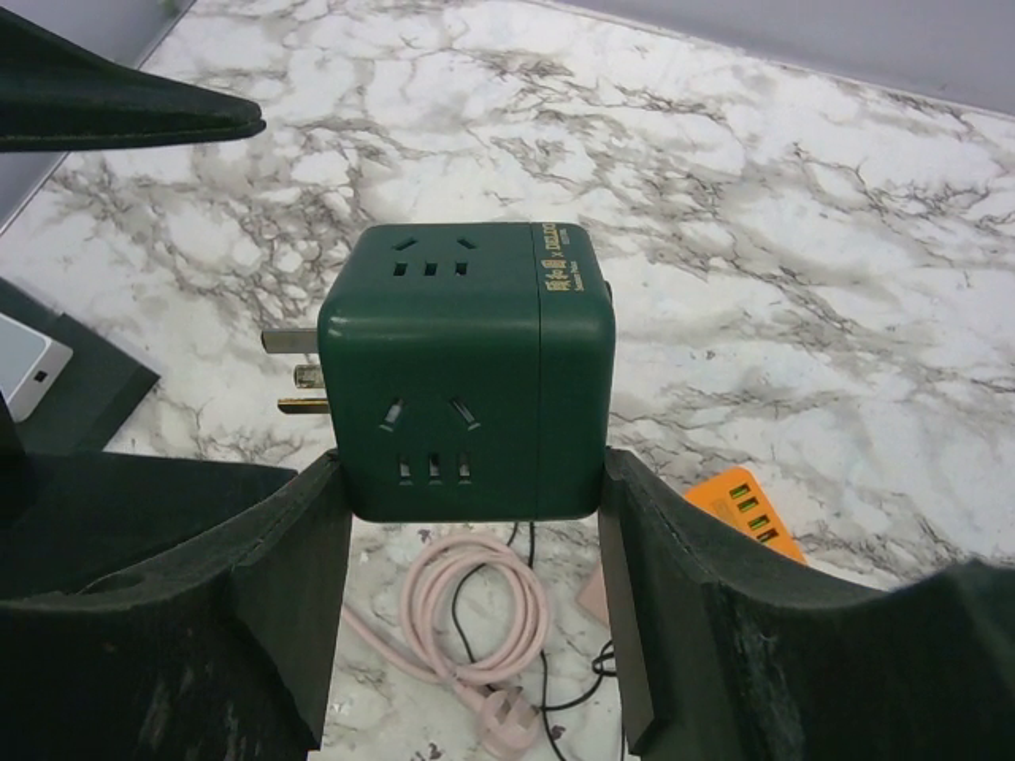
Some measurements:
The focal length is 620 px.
Q: is the dark green socket cube at pixel 467,336 thinner than 6.9 centimeters across
1: No
2: Yes
A: 2: Yes
